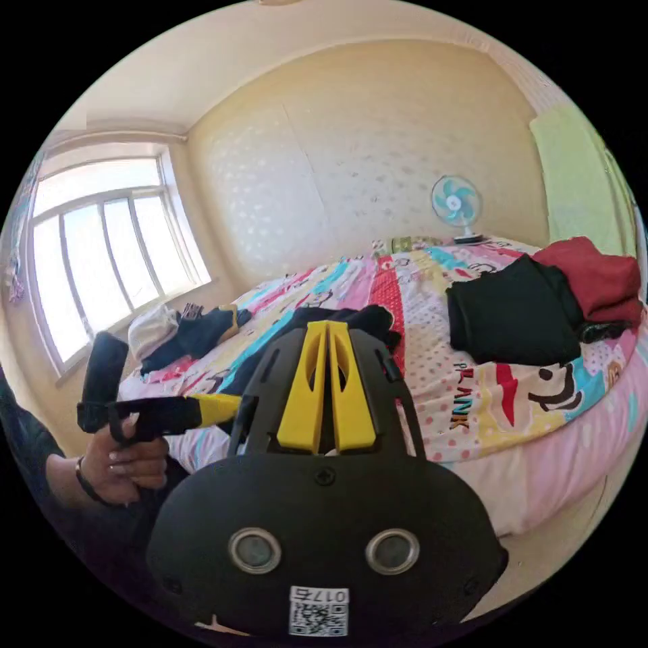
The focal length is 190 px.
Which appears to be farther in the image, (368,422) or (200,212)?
(200,212)

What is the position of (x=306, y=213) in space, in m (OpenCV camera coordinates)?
(-0.160, -1.030, 1.471)

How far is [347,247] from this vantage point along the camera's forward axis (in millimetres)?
1534

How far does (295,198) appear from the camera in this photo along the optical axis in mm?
1423

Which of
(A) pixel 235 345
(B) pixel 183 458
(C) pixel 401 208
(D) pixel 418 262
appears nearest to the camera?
(B) pixel 183 458

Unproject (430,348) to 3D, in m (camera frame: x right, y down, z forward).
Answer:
(0.183, 0.029, 0.297)

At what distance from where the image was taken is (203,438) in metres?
0.260

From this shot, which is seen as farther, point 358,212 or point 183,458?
point 358,212

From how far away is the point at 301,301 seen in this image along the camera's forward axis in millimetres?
825

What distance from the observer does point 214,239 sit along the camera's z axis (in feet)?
6.069

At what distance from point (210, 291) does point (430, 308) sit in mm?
2087

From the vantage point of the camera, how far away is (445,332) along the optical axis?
32.4cm

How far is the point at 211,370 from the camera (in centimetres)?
49.2

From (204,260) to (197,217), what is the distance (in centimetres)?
53.8

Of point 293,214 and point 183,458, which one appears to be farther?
point 293,214

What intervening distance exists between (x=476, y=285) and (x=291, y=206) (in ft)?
5.380

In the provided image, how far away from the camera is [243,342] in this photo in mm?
613

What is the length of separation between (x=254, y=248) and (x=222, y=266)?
491 millimetres

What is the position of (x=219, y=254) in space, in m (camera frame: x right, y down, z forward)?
(-1.234, -0.892, 1.905)

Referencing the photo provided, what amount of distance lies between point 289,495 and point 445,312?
46.0 centimetres

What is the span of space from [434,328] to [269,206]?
1.807 m

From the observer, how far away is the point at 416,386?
0.755ft

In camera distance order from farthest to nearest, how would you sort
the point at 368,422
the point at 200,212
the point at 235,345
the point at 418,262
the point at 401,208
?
the point at 200,212, the point at 401,208, the point at 418,262, the point at 235,345, the point at 368,422
